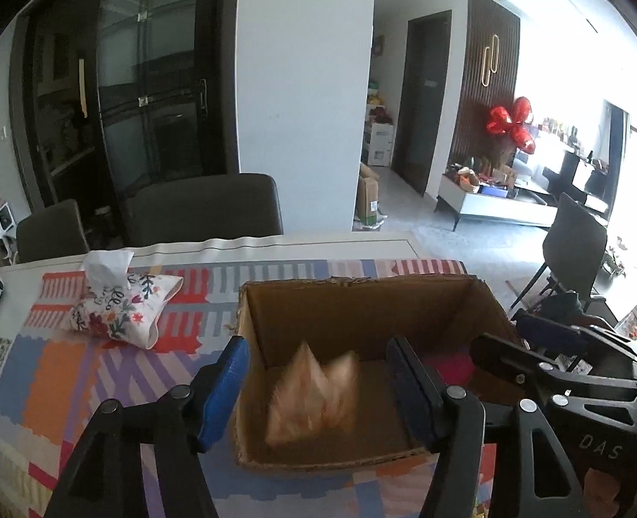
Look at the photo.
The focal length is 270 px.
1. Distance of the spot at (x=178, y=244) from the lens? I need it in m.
0.510 m
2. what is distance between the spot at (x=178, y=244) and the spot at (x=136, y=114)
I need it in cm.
104.8 cm
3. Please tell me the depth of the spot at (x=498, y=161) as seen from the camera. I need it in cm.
194.1 cm
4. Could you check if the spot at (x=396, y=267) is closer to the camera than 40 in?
Yep
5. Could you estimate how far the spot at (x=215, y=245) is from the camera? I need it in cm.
51.1 cm
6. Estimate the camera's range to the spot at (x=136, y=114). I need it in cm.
96.1 cm
